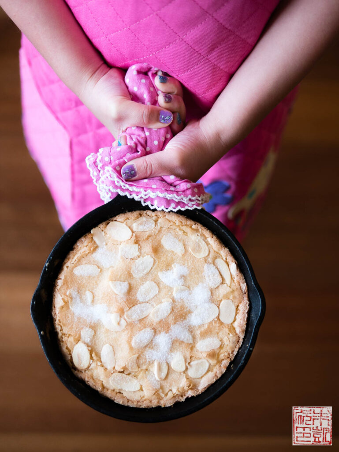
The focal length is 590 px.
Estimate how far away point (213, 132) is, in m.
0.512
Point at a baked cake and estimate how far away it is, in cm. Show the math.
Position in the image: (150, 307)
Edges: (120, 402), (177, 214)
Span in pixels = sqrt((177 - 120)^2 + (402 - 214)^2) = 196 px
Real span: about 16.5 cm
Depth = focal length * real span / span in pixels = 590 * 16.5 / 196 = 49.7 cm
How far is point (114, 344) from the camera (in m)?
0.491
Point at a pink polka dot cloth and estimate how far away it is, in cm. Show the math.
Position in the image: (143, 147)
Edges: (128, 69), (153, 206)
Span in pixels = sqrt((153 - 128)^2 + (206 - 69)^2) = 139 px
Real span: about 11.3 cm
Depth = focal length * real span / span in pixels = 590 * 11.3 / 139 = 48.0 cm
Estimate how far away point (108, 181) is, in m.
0.474
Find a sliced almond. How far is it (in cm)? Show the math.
Position in the image: (124, 382)
Edges: (109, 378), (139, 387)
Span in pixels = sqrt((139 - 109)^2 + (387 - 378)^2) = 31 px
Real span: about 2.5 cm
Depth = focal length * real span / span in pixels = 590 * 2.5 / 31 = 47.6 cm
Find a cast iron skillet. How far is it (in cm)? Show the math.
Position in the image: (92, 394)
Edges: (34, 293), (252, 343)
Span in pixels = sqrt((252 - 34)^2 + (343 - 293)^2) = 224 px
Real span: about 18.4 cm
Depth = focal length * real span / span in pixels = 590 * 18.4 / 224 = 48.5 cm
